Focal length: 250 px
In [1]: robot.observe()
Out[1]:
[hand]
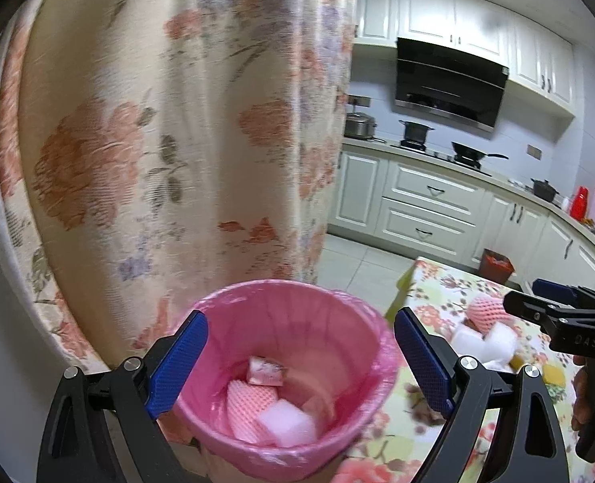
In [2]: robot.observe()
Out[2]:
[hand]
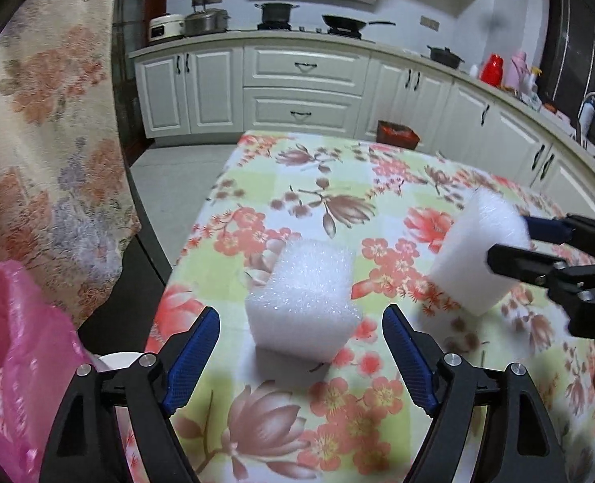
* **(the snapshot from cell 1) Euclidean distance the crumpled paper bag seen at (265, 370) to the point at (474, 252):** 1.759 meters
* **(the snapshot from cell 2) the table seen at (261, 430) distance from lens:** 0.113 meters
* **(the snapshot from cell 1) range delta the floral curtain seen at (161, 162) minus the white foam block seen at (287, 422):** -0.059 meters
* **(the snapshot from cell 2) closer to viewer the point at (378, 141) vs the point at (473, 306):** The point at (473, 306)
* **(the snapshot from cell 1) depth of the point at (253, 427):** 0.271 meters
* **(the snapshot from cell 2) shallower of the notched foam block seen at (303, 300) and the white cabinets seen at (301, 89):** The notched foam block
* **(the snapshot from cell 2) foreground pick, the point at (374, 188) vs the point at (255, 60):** The point at (374, 188)
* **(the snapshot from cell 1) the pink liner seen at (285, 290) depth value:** 0.337 meters
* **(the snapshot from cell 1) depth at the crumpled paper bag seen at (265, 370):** 0.349 meters
